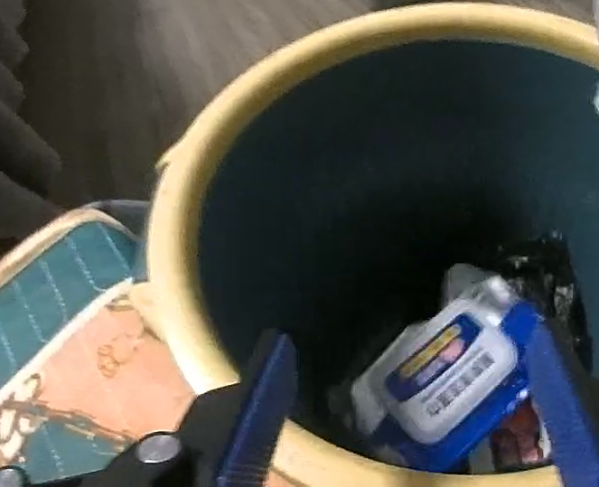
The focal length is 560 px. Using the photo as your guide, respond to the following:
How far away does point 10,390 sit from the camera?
230mm

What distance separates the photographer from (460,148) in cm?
33.2

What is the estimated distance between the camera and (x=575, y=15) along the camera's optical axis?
67.8 centimetres

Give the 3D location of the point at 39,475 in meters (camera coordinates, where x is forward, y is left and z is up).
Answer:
(0.204, 0.115, -0.098)

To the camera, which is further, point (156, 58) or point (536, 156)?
point (156, 58)

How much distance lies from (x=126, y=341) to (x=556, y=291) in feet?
0.92

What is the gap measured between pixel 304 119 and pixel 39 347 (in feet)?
0.58

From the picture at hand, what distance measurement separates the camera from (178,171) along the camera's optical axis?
23.9 cm

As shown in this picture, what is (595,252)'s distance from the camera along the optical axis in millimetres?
324

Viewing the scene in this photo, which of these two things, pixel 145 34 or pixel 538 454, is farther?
pixel 145 34

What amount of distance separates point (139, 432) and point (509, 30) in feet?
0.87

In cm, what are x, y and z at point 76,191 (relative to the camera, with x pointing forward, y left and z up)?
(66.1, 28.4, 5.9)

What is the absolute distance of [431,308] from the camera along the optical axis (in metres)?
0.39

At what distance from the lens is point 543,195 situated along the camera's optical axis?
0.34m

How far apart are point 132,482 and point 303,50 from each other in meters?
0.25

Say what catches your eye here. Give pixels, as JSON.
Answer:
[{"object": "blue-and-white wipes packet", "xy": [454, 372]}]

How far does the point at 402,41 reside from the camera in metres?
0.28

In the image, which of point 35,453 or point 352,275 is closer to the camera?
point 35,453
